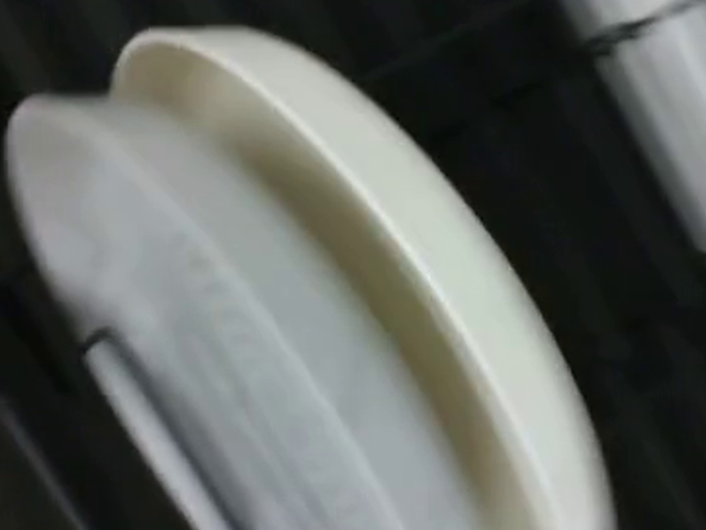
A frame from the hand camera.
From the lens, the spot at pixel x=546, y=126 is about 39.7 cm away.
The depth at the spot at pixel x=110, y=484 is 38.5 cm.
From the spot at pixel x=81, y=382 to the spot at pixel x=12, y=529 it is 5.0 cm.
The actual distance between the spot at pixel x=546, y=126 and the spot at pixel x=110, y=484 is close to 18.7 cm.
The spot at pixel x=689, y=470 has a depth from the camera of 41.7 cm.
